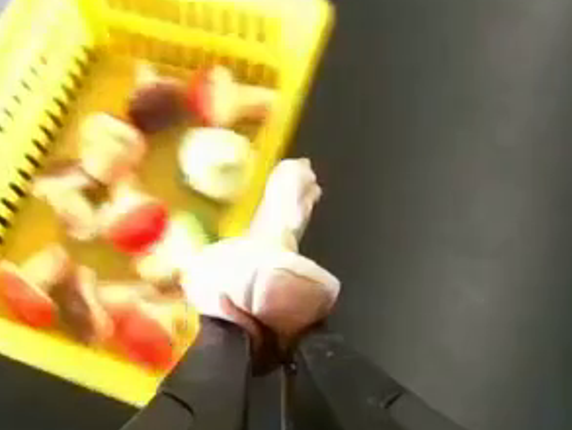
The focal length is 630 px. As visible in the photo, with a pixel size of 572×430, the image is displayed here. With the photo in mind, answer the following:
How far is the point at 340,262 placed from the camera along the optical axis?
0.24m

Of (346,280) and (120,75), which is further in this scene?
(120,75)

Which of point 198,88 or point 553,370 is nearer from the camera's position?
point 553,370

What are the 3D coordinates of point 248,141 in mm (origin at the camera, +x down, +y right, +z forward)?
(-29, -16, 254)

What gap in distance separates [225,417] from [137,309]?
0.16m

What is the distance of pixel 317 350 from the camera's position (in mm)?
88

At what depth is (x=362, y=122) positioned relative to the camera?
0.27m

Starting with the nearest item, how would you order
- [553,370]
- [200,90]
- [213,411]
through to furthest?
1. [213,411]
2. [553,370]
3. [200,90]

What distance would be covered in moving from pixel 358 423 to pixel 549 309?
7.50 inches

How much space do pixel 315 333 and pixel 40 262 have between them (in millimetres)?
163

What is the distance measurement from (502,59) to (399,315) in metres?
0.12

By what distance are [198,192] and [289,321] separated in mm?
153

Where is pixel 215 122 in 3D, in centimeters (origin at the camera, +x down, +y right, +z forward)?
(-3.7, -2.9, 25.0)

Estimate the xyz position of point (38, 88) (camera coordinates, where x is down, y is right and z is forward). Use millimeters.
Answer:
(-50, -99, 244)

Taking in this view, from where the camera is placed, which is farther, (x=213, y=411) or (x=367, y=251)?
(x=367, y=251)

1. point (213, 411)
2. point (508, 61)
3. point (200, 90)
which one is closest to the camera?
point (213, 411)

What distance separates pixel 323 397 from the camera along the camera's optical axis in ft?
0.24

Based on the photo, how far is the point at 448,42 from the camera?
0.28 meters

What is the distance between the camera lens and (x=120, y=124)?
0.24 meters

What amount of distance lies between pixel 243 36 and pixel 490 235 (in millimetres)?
121

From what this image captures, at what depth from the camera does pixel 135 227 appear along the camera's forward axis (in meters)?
0.23

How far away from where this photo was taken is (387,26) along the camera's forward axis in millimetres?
288

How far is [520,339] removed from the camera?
0.765ft
